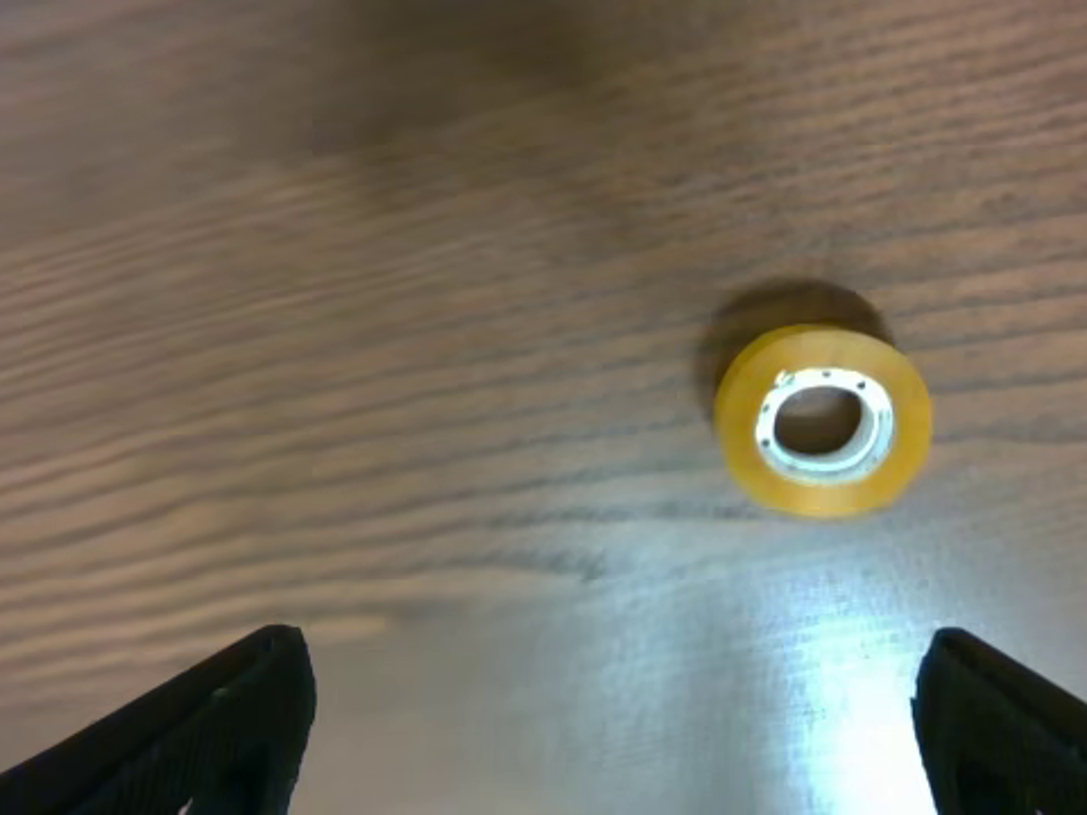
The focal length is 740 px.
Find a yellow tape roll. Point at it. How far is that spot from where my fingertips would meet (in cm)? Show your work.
Where the fingertips would meet: at (601, 670), depth ≈ 9.5 cm
Yellow tape roll: at (836, 485), depth ≈ 20.0 cm
Forward = object depth - fingertip depth = 20.0 - 9.5 = 10.5 cm
Right of the fingertips ≈ 6.3 cm
Down from the fingertips ≈ -1.3 cm
Total distance = √(forward² + right² + down²) = √(10.5² + 6.3² + (-1.3)²) = 12.3 cm
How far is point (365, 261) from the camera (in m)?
0.213
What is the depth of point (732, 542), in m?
0.224
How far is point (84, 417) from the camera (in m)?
0.226
